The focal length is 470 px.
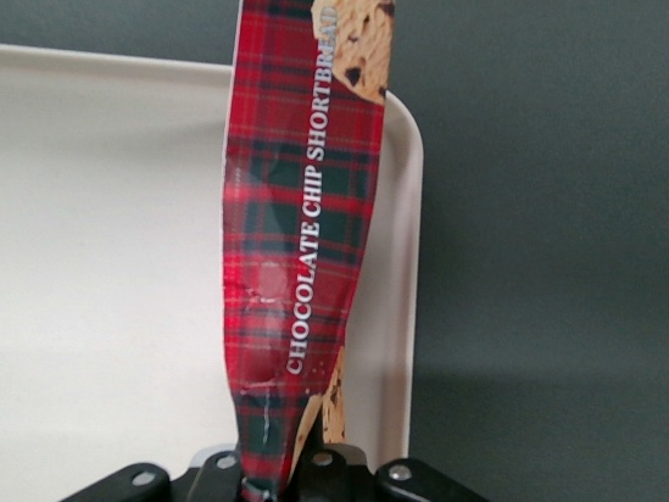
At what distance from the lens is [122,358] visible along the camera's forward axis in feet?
0.64

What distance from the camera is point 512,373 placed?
0.21 metres

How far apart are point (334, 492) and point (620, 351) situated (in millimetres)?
178

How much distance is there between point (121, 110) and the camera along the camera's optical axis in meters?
0.21

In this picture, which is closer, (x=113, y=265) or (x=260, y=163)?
(x=260, y=163)

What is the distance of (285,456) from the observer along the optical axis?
105 millimetres

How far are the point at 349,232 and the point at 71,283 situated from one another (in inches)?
5.78

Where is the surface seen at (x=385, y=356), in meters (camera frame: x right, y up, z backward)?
(0.023, -0.047, -0.210)

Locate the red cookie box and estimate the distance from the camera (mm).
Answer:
(307,223), 110 mm

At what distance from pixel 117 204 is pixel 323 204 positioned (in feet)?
0.44

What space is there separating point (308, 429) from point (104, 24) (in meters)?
0.21

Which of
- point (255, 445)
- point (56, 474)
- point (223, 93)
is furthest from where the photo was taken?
point (223, 93)

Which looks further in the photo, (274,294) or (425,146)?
(425,146)

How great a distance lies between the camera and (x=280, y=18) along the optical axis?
0.11 metres

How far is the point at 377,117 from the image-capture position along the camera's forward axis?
0.11 meters

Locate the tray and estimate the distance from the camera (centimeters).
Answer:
(403, 273), 21.6 centimeters

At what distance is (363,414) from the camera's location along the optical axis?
0.20m

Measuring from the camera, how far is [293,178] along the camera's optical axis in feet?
0.36

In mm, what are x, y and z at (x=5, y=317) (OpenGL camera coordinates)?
(-140, -28, -194)
